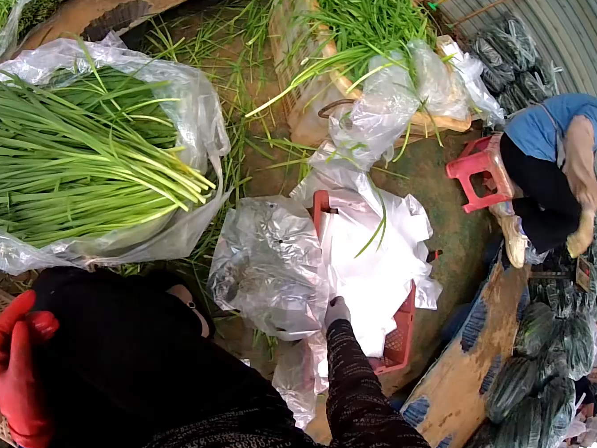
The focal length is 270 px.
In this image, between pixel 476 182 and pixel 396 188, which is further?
pixel 476 182

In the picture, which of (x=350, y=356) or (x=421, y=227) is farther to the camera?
(x=421, y=227)

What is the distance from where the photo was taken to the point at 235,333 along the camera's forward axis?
2.114 feet

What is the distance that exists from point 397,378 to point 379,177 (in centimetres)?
70.2

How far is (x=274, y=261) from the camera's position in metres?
0.62

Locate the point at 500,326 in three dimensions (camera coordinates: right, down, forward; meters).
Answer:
(0.938, 0.446, 0.925)

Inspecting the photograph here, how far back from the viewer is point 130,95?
316mm

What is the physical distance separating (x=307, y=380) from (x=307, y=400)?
0.210 ft

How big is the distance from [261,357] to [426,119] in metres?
0.71

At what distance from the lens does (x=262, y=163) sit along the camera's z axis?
2.417ft

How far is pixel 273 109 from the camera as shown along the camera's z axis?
76.3cm

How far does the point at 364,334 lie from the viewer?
711mm

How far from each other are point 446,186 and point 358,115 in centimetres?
78.3

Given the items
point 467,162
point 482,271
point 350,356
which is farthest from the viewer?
point 482,271

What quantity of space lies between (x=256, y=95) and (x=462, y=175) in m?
0.85

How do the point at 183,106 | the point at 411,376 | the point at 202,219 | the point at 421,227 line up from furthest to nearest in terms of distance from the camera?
the point at 411,376 → the point at 421,227 → the point at 202,219 → the point at 183,106

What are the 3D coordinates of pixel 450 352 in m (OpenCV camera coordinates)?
(0.546, 0.437, 0.774)

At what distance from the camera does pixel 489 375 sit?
34.61 inches

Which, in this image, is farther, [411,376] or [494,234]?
[494,234]

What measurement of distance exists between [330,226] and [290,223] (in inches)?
4.23

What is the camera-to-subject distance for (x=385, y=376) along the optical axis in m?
0.79

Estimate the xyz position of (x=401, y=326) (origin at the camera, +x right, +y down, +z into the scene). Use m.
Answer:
(0.309, 0.298, 0.724)

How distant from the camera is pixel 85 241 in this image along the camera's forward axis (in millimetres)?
246
